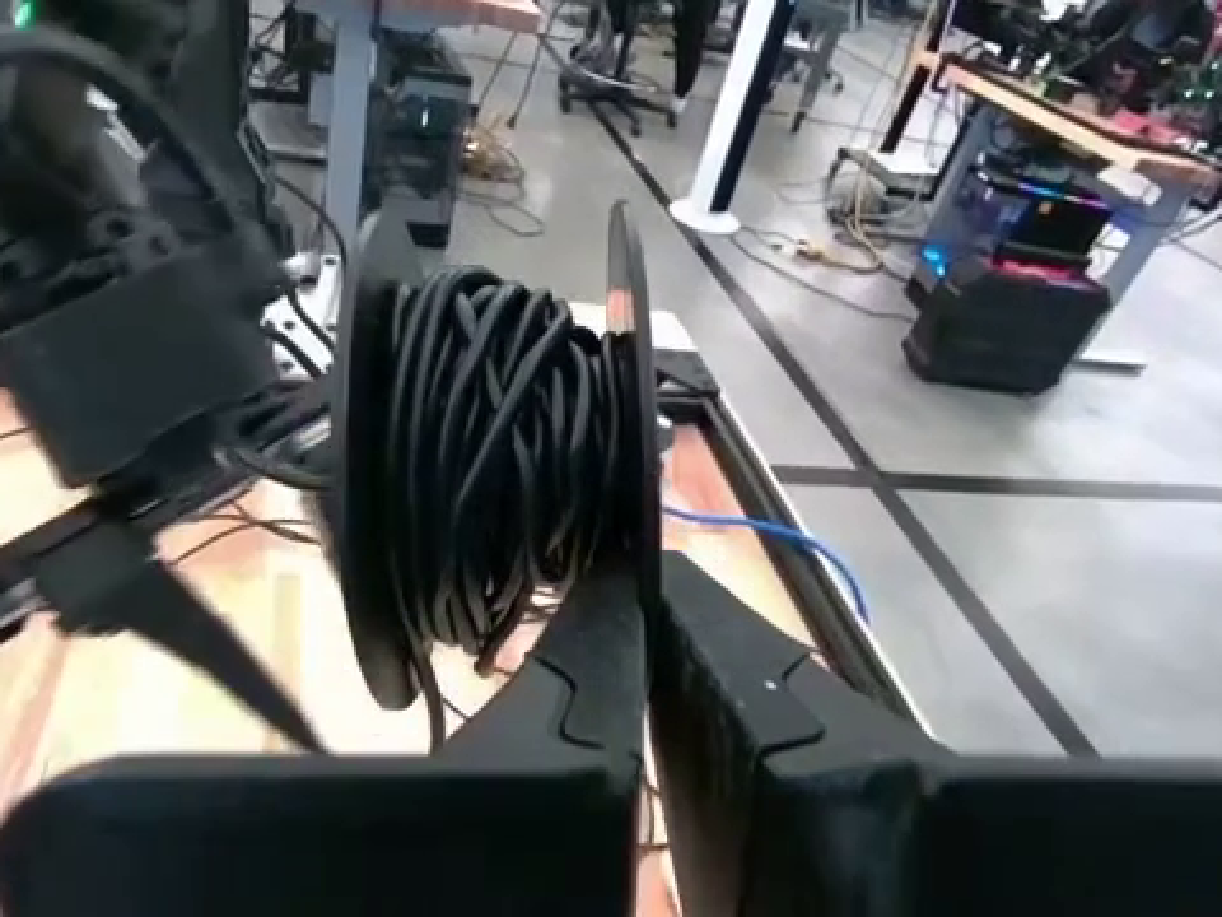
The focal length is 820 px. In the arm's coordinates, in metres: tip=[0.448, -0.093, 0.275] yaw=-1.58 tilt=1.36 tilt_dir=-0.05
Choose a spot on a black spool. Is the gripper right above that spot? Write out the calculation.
Black spool: at (357, 510)
Where the gripper would land: (642, 590)
Error right in the picture ≈ -0.039 m
Error up in the picture ≈ 0.007 m
Picture right, in the arm's axes = (cos(yaw), sin(yaw)) = (cos(-1.58), sin(-1.58)) = (-0.009, -1.000)
Picture up, in the arm's axes = (-sin(yaw), cos(yaw)) = (1.000, -0.009)
Move = error right × picture right + error up × picture up = -0.039 × (-0.009, -1.000) + 0.007 × (1.000, -0.009) = (0.007, 0.039) m
New position = tip + move = (0.448, -0.093) + (0.007, 0.039) = (0.455, -0.054) m
Distance to move = √(0.007² + 0.039²) = 0.040 m
Lined up (within 0.02 m)? 0.040 ≥ 0.02, so no
